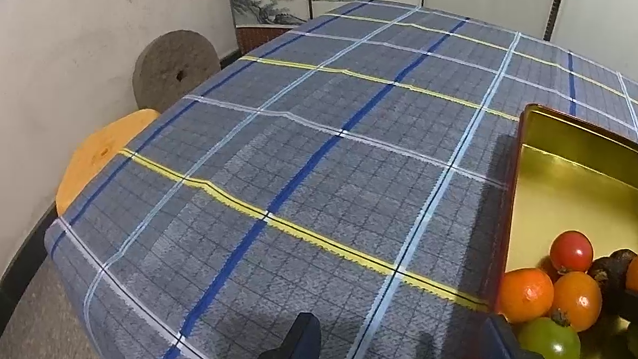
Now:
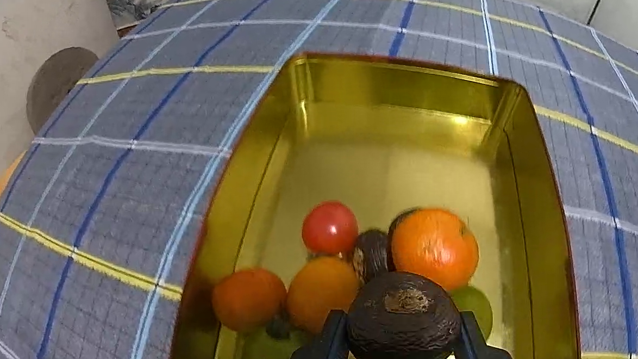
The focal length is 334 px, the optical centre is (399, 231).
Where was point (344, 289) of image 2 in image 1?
[595, 298]
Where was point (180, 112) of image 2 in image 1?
[394, 119]
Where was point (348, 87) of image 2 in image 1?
[561, 142]
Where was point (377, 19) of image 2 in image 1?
[551, 84]
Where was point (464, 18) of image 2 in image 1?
[613, 98]
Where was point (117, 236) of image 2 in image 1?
[338, 214]
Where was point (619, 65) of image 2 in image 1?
out of view
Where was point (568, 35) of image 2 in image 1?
out of view
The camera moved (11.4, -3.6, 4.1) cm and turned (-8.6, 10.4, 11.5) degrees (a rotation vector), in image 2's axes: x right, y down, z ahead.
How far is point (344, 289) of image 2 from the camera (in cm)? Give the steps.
Match in image 1: (595, 298)
Lens distortion: too large to triangulate
Depth ≈ 15.3 cm
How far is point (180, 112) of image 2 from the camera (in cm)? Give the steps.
Match in image 1: (394, 119)
Lens distortion: too large to triangulate
Depth ≈ 24.0 cm
